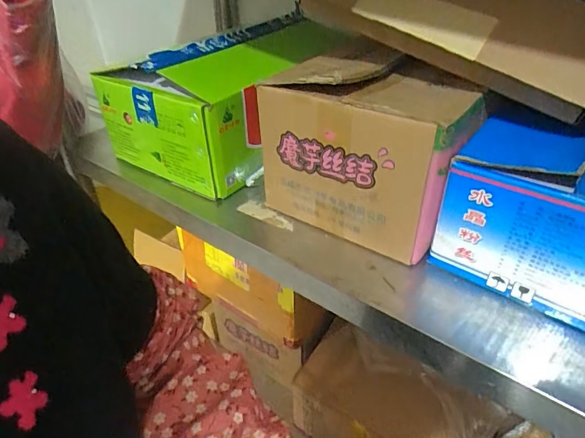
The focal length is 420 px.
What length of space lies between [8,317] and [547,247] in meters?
0.425

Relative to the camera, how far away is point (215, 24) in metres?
1.122

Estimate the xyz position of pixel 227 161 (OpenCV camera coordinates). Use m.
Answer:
(-0.094, -0.083, 0.603)

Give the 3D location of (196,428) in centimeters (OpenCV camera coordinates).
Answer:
(-7.4, 16.2, 32.1)

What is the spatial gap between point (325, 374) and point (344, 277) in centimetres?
29.2

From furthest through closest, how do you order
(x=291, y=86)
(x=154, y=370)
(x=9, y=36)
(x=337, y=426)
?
(x=337, y=426), (x=9, y=36), (x=291, y=86), (x=154, y=370)

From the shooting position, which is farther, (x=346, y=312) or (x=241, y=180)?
(x=241, y=180)

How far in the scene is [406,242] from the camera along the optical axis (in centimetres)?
49.3

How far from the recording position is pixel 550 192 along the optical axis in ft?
1.240

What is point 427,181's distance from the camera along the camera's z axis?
0.441 metres

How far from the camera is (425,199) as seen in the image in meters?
0.456

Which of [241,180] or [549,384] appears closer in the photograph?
[549,384]

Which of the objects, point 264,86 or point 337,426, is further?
point 337,426

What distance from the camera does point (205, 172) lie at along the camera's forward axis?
607 millimetres

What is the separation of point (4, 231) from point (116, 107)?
20.02 inches

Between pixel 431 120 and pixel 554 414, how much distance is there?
0.934ft

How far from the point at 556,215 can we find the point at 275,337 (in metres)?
0.486

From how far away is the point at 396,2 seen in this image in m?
0.477

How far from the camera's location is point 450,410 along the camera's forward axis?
571 mm

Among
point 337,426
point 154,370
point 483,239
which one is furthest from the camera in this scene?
point 337,426

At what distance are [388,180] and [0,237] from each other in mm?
358

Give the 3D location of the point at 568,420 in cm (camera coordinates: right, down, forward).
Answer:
(23.8, 17.4, 37.1)

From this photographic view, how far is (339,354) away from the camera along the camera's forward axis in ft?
2.387
